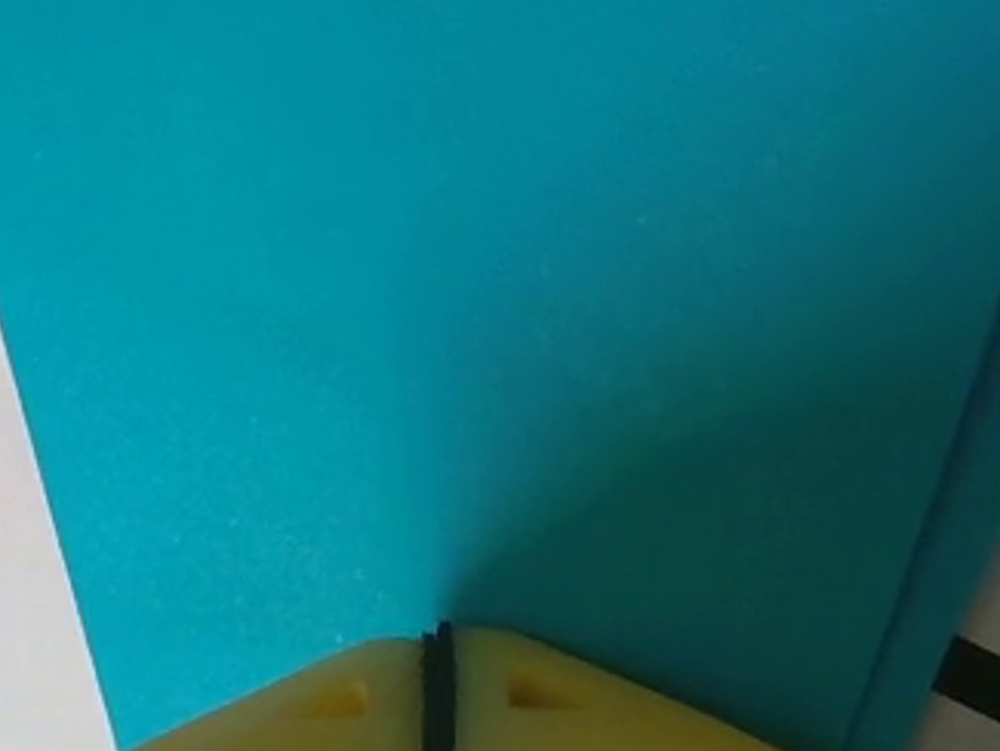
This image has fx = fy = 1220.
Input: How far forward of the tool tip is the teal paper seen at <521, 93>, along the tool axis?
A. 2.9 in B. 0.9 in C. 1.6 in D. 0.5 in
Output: D
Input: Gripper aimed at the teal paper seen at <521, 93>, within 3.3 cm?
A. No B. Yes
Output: A
